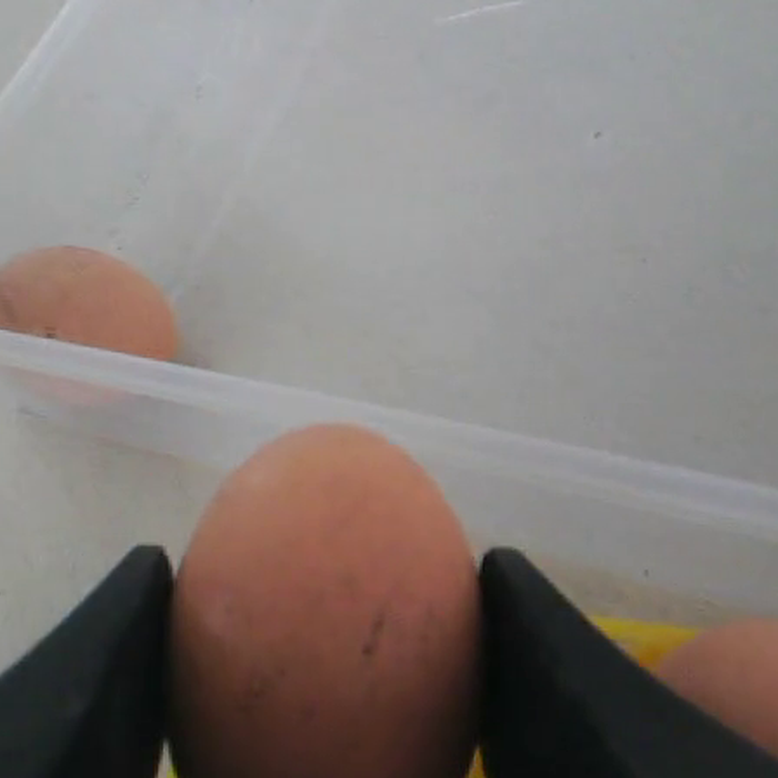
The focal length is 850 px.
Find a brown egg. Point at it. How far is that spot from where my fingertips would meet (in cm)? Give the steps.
Where the fingertips would meet: at (327, 608), depth ≈ 12.0 cm
Brown egg: at (327, 603), depth ≈ 9.3 cm
Forward = object depth - fingertip depth = 9.3 - 12.0 = -2.7 cm
Right of the fingertips ≈ 0.0 cm
Down from the fingertips ≈ -0.8 cm
Straight-line distance = √(forward² + right² + down²) = √((-2.7)² + 0.0² + (-0.8)²) = 2.8 cm
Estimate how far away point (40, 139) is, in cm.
26.2
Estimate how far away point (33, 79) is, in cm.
25.5
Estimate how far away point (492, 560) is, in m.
0.113
